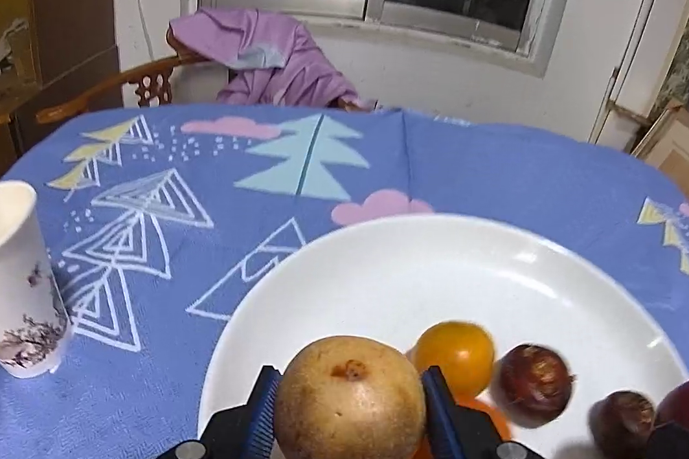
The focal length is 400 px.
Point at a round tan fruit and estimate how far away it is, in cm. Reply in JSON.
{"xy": [350, 414], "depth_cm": 9.2}
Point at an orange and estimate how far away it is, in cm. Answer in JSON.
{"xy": [461, 350], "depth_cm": 16.1}
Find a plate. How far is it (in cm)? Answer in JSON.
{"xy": [382, 280], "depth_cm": 21.8}
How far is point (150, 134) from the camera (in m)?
0.333
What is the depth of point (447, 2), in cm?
103.6
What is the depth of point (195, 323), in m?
0.201
